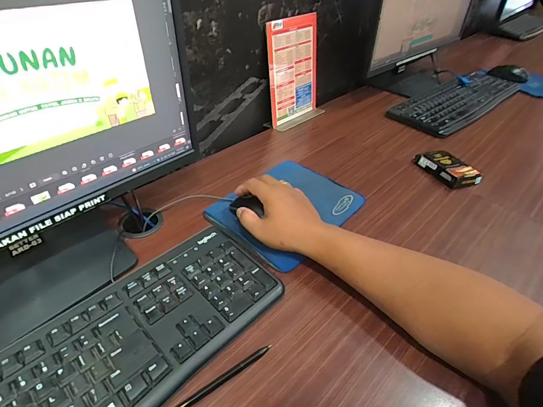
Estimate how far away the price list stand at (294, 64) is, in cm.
73.4
